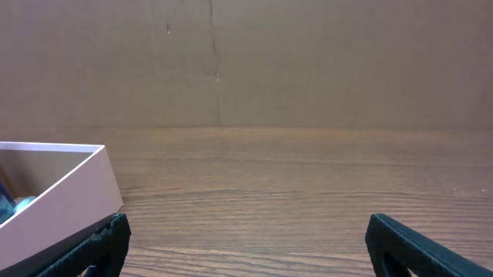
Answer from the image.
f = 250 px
How far does the arm still need to advance before the fingertips are even with the box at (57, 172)? Answer: Still 0.244 m.
Is the box sitting left or right of the fingertips? Answer: From what I can see, left.
